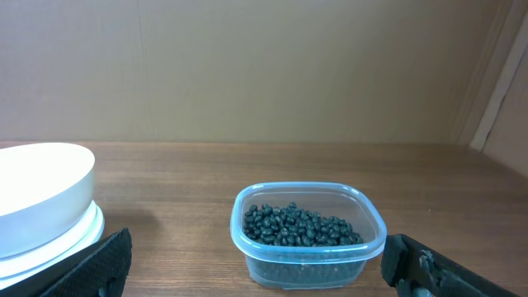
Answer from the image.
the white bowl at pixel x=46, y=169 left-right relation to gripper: left
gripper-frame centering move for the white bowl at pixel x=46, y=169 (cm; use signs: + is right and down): -29.6, 10.6
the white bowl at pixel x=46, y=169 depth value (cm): 36.3
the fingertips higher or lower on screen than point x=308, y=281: higher
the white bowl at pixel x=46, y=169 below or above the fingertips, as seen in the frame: above
